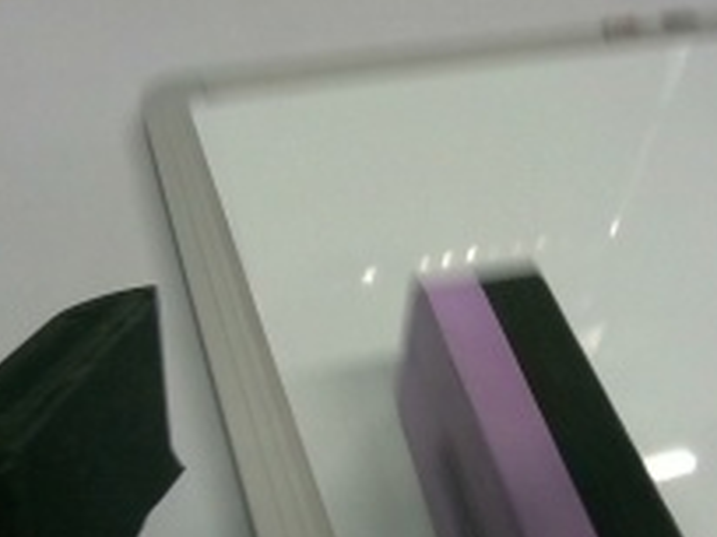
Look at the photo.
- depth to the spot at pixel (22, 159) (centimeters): 28
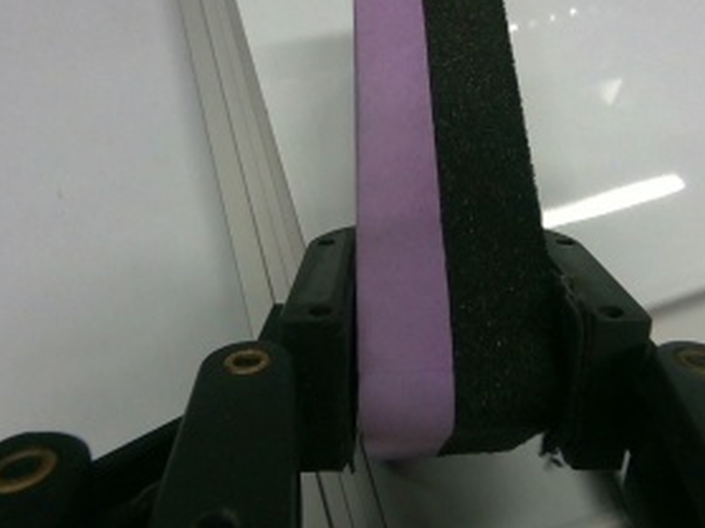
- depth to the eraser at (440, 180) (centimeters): 8
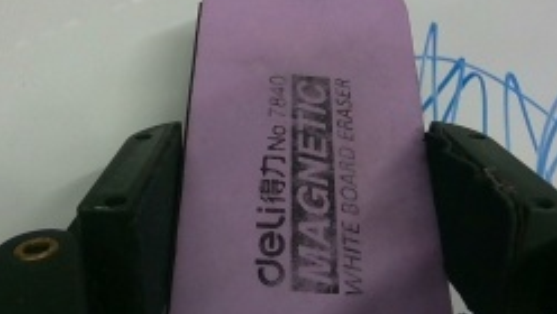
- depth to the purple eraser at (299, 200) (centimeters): 8
